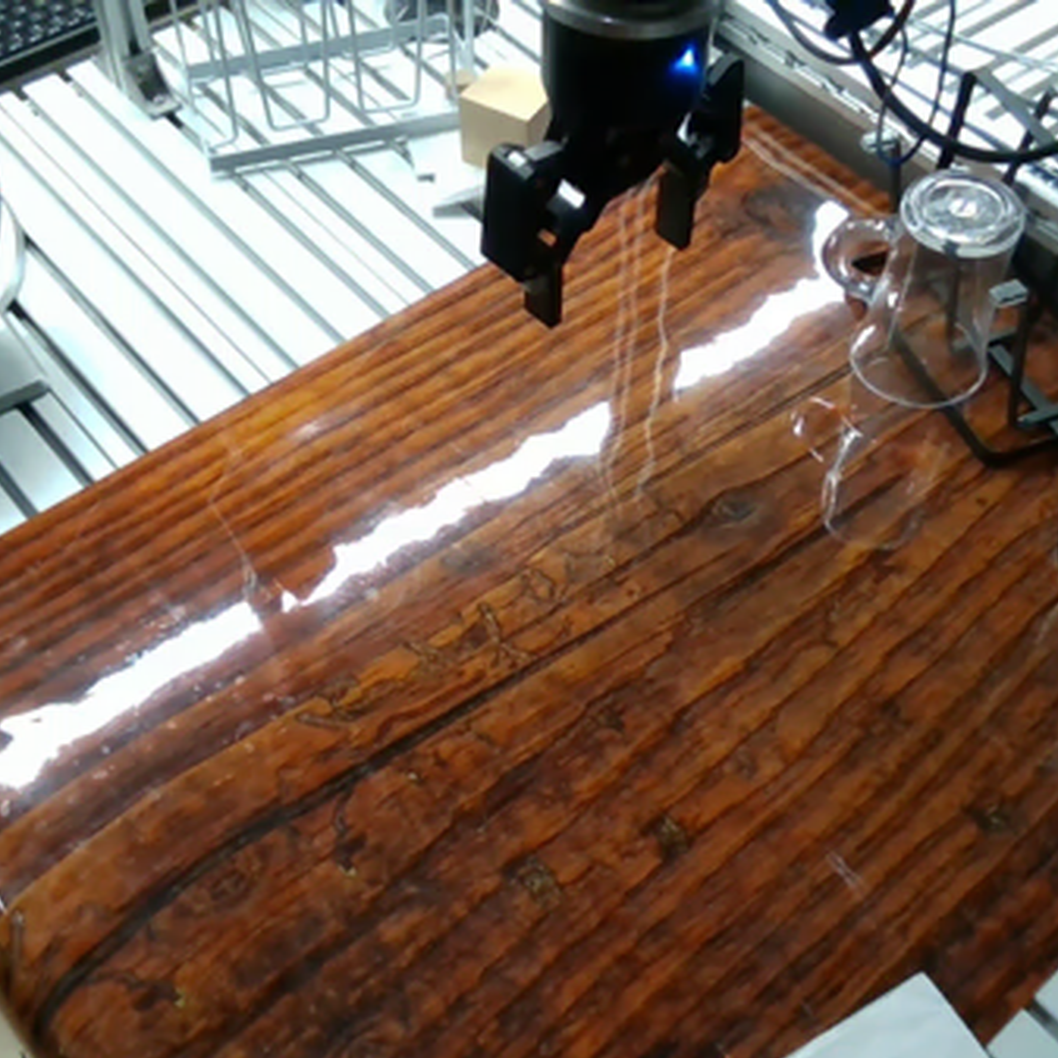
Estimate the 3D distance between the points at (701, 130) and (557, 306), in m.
0.119
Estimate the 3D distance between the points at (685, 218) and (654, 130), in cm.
7.9
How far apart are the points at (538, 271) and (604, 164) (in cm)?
6.0
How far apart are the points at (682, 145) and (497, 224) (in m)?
0.098
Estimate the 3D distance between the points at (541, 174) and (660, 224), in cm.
13.7
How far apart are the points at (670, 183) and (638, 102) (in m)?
0.118
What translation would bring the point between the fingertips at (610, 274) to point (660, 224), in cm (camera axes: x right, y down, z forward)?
2.7, -3.0, 1.8
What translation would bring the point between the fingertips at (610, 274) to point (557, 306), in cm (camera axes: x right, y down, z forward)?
-2.7, 2.2, -3.3
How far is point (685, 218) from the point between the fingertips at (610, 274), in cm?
4.8
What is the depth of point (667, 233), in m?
0.761
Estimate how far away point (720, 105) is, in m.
0.701
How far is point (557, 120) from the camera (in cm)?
64.5
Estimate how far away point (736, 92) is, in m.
0.697
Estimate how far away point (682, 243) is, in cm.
75.4
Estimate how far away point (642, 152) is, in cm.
67.9
